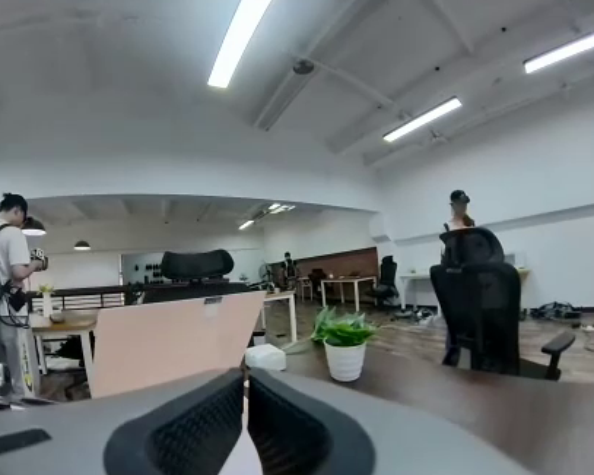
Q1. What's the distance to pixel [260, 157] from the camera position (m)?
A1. About 3.325 m.

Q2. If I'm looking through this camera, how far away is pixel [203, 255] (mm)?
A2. About 1049 mm.

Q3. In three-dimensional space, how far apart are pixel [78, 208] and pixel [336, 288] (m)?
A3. About 6.555 m.

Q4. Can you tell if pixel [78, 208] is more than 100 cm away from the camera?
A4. Yes.

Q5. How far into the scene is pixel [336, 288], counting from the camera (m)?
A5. About 5.908 m.

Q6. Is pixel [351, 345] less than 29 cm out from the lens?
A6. No.

